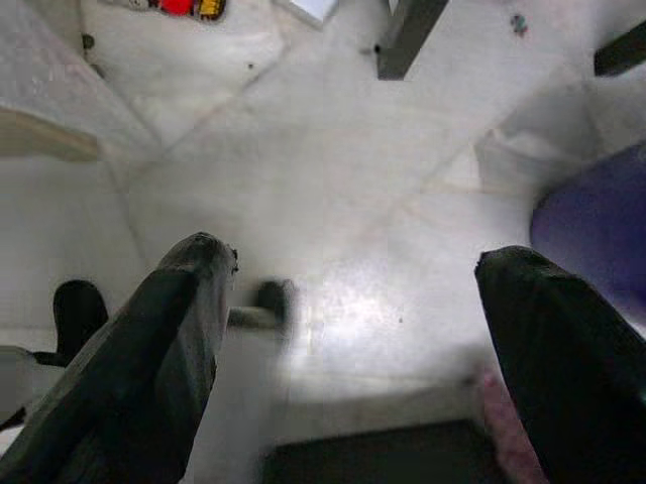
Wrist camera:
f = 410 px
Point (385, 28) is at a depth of 61.0 centimeters.
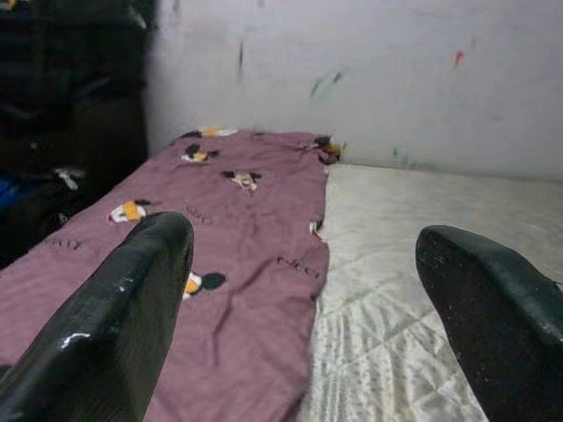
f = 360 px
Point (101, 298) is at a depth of 6.1 centimeters.
